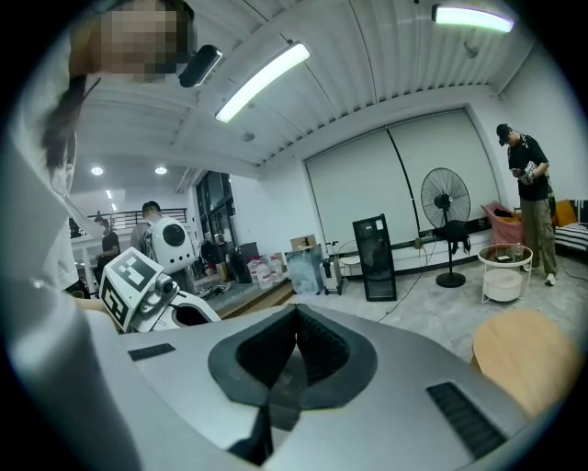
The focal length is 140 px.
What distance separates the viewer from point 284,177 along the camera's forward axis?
2.996m

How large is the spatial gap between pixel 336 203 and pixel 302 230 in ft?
2.940

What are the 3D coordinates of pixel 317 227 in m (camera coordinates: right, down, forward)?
(0.420, -0.199, 2.785)

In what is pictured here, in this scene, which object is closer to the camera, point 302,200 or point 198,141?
point 198,141

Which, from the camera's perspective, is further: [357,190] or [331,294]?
[357,190]

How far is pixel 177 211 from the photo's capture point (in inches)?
223.53

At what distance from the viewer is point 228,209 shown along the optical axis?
465.5cm

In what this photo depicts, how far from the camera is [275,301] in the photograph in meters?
2.164

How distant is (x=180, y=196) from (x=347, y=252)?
823.2 cm

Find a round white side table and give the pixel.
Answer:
(504, 271)

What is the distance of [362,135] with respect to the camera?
7.203 ft

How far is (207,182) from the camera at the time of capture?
18.048ft

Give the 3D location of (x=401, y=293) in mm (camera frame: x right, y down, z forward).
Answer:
(1417, 760, 1529)

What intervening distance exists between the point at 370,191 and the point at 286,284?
8.221 ft

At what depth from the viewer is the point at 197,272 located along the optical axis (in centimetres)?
508.4

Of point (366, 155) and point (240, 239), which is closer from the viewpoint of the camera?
point (366, 155)

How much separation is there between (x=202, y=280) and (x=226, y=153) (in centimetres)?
390.8

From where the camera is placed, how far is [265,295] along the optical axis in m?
2.349
